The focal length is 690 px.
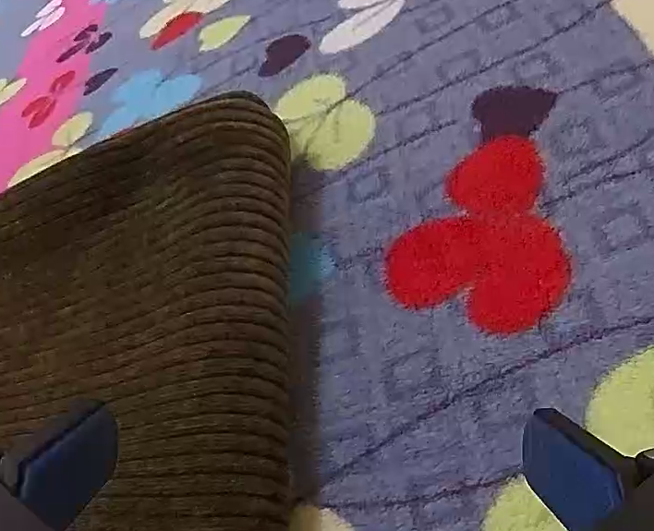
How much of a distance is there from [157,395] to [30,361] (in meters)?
0.084

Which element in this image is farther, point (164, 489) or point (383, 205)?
point (383, 205)

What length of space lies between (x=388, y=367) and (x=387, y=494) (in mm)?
41

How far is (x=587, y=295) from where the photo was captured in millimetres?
191

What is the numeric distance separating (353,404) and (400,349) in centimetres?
2.3

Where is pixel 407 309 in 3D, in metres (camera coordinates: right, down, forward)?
(0.026, 0.014, 0.222)

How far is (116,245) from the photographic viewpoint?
27.1 cm

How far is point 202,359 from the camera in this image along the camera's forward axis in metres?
0.219

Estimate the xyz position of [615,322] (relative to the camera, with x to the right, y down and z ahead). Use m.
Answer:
(0.081, 0.016, 0.182)

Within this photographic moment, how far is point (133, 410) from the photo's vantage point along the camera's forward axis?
22.4 cm

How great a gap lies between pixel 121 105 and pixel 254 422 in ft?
0.875

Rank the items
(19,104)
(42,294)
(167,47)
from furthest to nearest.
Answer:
(19,104)
(167,47)
(42,294)

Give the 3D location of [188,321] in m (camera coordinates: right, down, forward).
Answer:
(-0.046, 0.019, 0.231)

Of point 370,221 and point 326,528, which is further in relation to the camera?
point 370,221

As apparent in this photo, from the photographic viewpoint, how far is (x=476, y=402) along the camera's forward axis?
0.192 m

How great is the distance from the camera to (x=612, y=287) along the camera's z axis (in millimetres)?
188

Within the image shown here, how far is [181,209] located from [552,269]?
0.138 m

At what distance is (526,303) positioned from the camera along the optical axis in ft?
0.659

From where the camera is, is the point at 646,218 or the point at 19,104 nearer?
the point at 646,218

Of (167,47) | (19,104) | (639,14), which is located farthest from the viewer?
(19,104)

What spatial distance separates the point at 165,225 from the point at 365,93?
0.338 ft

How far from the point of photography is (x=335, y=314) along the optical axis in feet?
0.770

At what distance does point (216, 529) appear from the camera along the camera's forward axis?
0.622 feet
